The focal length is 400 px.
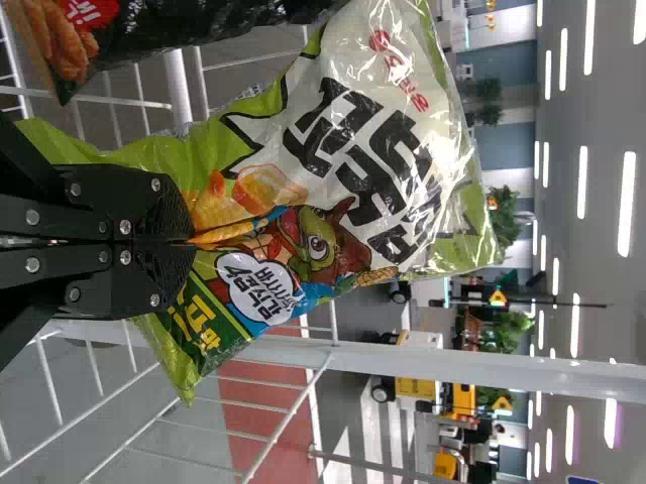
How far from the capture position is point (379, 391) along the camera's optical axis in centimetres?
400.5

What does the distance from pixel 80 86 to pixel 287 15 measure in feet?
0.362

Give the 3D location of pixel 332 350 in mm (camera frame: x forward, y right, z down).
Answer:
(273, 3, 76)

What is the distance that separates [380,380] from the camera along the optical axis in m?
4.078

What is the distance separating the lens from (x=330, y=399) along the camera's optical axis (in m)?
3.045

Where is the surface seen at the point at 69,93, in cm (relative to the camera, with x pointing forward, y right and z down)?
(19.2, -12.6, -7.2)

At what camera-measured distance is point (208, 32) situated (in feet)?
0.655

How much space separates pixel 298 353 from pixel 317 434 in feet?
9.255

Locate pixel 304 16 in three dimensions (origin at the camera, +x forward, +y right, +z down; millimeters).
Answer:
(213, -12, -121)

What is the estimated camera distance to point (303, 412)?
2612mm

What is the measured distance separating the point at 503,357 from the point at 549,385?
2.8cm

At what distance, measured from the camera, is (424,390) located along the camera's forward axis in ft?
12.886

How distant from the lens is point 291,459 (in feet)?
7.886

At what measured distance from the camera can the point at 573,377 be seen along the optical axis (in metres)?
0.221

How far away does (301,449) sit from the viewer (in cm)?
253.7
